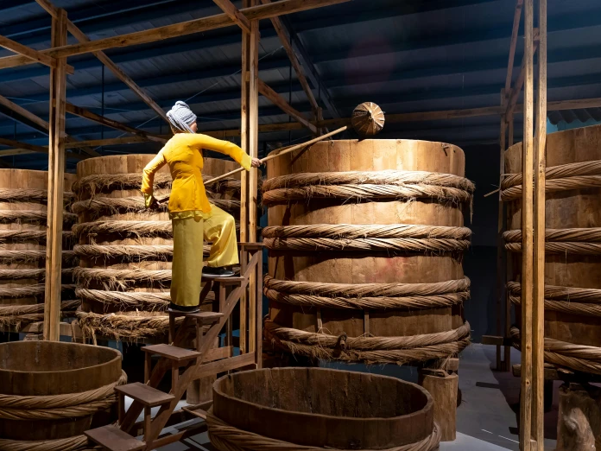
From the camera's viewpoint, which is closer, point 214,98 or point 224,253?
point 224,253

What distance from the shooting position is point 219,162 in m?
4.92

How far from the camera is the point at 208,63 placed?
706 cm

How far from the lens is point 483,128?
828 cm

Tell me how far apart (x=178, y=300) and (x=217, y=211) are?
0.77m

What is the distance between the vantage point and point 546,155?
378cm

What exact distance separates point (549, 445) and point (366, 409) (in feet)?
5.80

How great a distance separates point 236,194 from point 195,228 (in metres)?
1.40

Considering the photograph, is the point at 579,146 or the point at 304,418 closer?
the point at 304,418

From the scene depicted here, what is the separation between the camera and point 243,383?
10.3 ft

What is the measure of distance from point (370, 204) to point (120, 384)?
7.48 feet

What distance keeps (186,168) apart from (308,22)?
10.7 feet

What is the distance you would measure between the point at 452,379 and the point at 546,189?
1.62 m

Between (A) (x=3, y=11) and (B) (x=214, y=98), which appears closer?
(A) (x=3, y=11)

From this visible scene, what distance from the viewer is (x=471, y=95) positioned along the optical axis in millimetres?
7290

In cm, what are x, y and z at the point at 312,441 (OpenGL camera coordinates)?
(5, -100, -229)

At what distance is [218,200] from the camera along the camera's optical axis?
477 cm

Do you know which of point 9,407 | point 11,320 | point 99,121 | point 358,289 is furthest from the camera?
point 99,121

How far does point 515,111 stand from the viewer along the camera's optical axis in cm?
611

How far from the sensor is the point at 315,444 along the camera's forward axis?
7.52ft

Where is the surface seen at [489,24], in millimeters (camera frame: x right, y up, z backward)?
(2230, 2374, -5851)

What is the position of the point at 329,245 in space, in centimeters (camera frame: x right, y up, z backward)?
(23, -16, -386)

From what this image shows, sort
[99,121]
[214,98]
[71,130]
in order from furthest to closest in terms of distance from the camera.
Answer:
[71,130]
[214,98]
[99,121]
